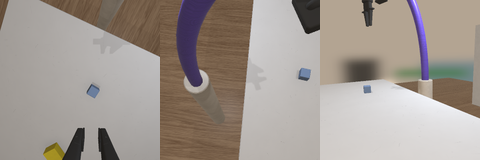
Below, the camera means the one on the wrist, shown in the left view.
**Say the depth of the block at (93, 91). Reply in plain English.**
Approximately 42.9 centimetres.

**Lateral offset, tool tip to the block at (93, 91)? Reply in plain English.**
Close to 0.3 centimetres right.

